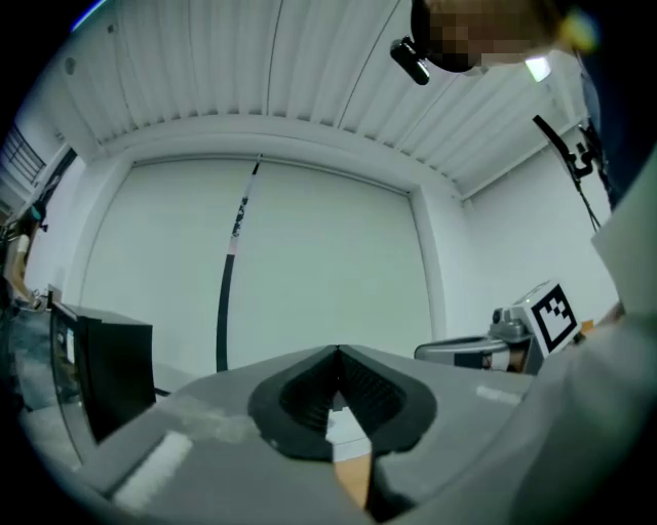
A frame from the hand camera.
**How far back is point (431, 147) relative to point (238, 183), as seen by the camera?**
around 0.18 m

**Which is at a greater distance from the camera, point (336, 293) or point (463, 206)?**
point (463, 206)

**What's the distance from my viewpoint to point (286, 165)?**
around 1.28 m

**camera to point (436, 240) distance pls**
around 1.33 m

**Looking at this photo, what's the depth of point (364, 247)?**
around 1.28 m

**What is the true 3D distance from point (336, 293) to point (364, 247)?**
around 0.46 m

**Estimate the true distance between point (238, 183) and point (436, 240).**
around 1.88 m

